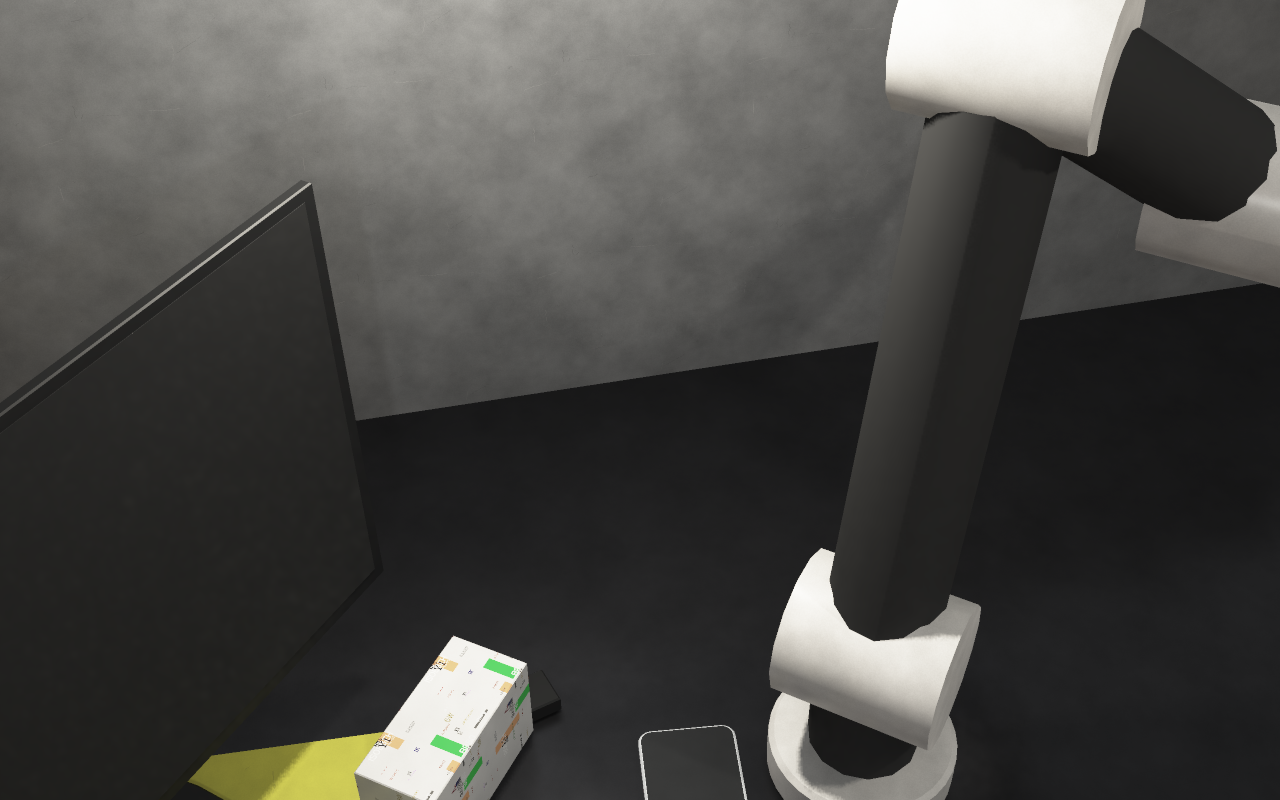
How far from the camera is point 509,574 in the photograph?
1.232m

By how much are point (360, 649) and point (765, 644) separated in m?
0.326

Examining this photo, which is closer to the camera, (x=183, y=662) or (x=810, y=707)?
(x=183, y=662)

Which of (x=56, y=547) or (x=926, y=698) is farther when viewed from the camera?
(x=926, y=698)

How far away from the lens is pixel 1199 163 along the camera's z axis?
2.702 feet

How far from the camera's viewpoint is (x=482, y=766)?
3.384 ft

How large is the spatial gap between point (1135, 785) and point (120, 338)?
77.3 cm

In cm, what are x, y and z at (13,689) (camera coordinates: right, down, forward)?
(-33.1, 15.3, 77.0)

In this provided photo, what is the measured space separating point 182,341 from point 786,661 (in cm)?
44.3

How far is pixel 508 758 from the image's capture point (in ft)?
3.530

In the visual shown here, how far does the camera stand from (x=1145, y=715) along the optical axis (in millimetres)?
1116

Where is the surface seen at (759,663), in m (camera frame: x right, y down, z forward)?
(0.095, 0.209, 1.158)

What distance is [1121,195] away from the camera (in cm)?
141.0

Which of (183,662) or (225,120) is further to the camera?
(225,120)

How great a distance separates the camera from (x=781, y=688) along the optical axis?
3.274 ft

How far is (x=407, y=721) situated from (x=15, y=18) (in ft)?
1.922

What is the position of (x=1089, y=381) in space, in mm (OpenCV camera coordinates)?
(436, -18, 1414)

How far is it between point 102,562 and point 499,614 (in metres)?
0.446

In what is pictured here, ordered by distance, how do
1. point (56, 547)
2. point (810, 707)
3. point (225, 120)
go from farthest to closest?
1. point (225, 120)
2. point (810, 707)
3. point (56, 547)

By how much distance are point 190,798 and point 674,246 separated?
0.623 meters

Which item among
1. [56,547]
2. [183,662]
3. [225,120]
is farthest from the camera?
[225,120]

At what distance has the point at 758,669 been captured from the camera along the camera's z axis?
3.783 ft

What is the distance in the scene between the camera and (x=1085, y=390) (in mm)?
1404
